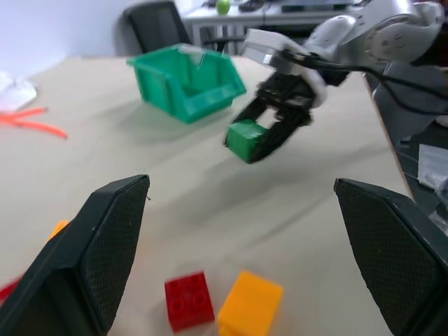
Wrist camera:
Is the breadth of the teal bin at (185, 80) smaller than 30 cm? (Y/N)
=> Y.
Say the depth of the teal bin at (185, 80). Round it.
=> 55 cm.
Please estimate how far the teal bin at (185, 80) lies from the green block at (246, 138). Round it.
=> 30 cm.
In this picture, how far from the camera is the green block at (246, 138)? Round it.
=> 30 cm.
